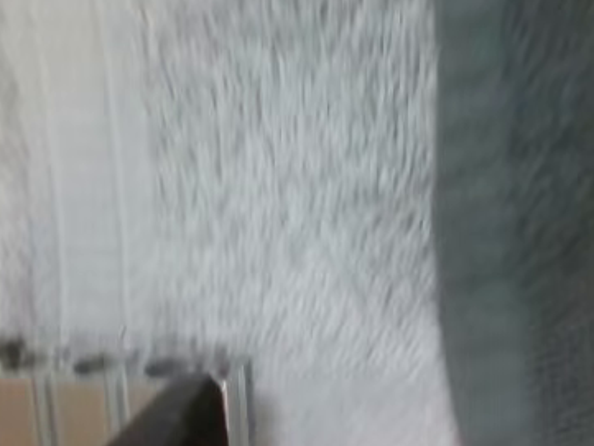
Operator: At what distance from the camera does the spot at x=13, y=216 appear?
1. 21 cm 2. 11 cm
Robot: 1.
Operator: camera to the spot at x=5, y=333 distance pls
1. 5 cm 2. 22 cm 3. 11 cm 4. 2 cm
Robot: 2.
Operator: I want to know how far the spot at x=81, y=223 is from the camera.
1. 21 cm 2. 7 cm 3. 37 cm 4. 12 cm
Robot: 1.
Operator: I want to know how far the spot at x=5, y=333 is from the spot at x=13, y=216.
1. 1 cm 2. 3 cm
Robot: 2.
